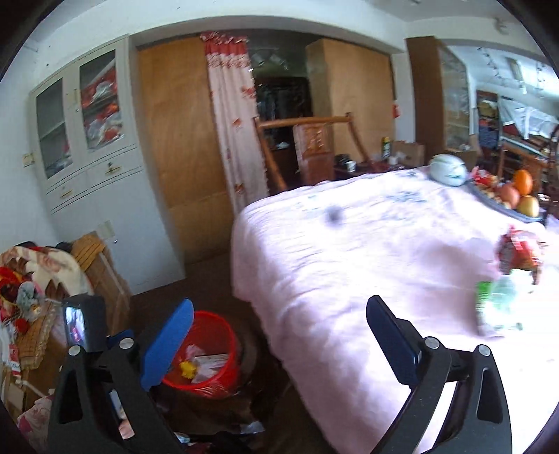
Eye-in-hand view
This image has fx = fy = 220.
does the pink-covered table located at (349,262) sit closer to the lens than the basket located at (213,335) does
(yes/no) yes
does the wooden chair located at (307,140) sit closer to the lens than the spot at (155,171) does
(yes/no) yes
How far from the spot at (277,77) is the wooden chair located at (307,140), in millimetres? 3328mm
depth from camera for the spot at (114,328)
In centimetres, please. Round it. 88cm
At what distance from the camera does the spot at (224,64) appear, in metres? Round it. 1.23m
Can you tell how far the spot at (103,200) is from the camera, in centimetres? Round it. 99cm
